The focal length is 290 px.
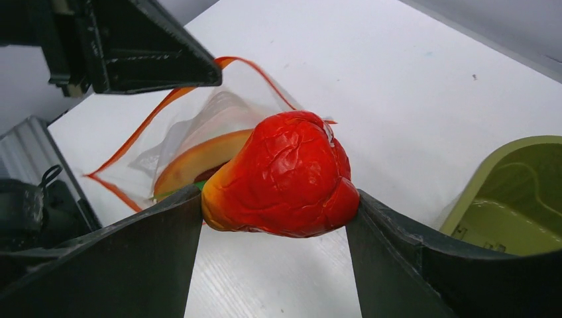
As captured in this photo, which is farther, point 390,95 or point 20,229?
point 390,95

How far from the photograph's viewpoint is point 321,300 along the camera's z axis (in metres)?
0.379

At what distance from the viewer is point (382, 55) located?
521 millimetres

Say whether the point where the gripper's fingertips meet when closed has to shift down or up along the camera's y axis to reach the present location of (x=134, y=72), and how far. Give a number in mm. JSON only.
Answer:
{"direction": "up", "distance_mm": 77}

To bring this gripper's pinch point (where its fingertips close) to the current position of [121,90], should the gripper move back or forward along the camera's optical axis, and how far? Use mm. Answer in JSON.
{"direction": "forward", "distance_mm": 41}

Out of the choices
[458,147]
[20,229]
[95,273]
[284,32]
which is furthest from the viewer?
[284,32]

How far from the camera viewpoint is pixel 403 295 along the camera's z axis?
79 mm

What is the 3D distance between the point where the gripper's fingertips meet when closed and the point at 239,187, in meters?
0.034

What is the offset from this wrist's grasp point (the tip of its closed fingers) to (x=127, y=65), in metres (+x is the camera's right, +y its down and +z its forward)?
(-0.099, -0.080, 0.041)

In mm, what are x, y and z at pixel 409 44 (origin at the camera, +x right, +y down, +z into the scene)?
(240, -208, 522)

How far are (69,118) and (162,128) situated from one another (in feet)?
0.729

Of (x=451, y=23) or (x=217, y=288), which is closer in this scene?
(x=217, y=288)

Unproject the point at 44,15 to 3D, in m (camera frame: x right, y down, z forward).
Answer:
(-0.121, -0.074, 0.146)

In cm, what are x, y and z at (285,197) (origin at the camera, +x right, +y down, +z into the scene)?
(0.3, 1.5, 11.0)

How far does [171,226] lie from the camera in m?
0.103

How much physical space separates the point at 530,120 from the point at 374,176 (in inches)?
9.97

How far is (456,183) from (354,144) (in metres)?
0.156

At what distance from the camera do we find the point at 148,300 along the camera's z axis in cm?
8.4

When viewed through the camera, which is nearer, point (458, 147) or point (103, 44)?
point (103, 44)

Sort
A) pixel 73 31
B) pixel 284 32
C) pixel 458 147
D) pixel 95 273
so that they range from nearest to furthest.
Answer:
1. pixel 95 273
2. pixel 73 31
3. pixel 458 147
4. pixel 284 32

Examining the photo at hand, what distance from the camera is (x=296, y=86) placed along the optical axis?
20.60 inches

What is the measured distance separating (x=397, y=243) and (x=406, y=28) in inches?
22.34

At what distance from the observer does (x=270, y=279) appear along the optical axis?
0.400 m

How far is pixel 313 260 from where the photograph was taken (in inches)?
15.80

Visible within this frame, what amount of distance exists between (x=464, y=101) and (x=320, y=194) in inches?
18.32

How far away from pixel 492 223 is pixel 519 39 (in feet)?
1.124

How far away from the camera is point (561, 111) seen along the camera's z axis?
1.407ft
